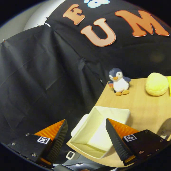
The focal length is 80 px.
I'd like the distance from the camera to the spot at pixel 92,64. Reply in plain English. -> It's about 98.3 cm away.
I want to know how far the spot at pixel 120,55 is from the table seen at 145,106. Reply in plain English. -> Close to 55.2 cm.
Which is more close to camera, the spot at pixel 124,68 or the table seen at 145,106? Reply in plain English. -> Closer: the table seen at 145,106
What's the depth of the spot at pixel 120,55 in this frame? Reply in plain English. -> Somewhere near 64.0 cm.
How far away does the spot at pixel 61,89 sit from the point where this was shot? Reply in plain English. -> It's roughly 82.2 cm from the lens.
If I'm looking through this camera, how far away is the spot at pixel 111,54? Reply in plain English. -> I'd say 69.6 cm.
